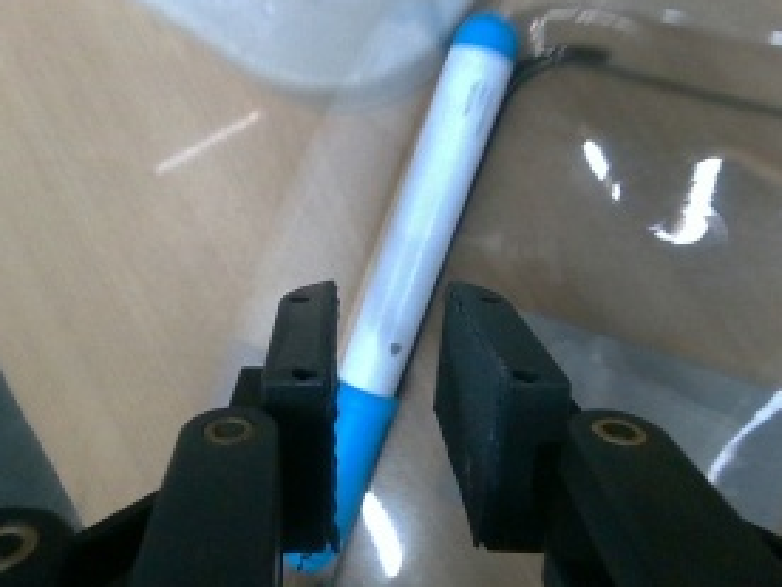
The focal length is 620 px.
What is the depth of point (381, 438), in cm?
15.4
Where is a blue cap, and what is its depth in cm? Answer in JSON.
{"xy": [485, 32], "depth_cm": 14.2}
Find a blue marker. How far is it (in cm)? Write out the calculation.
Position in the image: (477, 72)
Edge pixels: (374, 261), (436, 283)
Span in pixels = sqrt((436 - 374)^2 + (283 - 261)^2) = 66 px
Physical span: about 1.6 cm
Distance = focal length * physical span / span in pixels = 620 * 1.6 / 66 = 15.0 cm
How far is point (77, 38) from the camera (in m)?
0.183
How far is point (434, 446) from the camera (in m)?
0.158
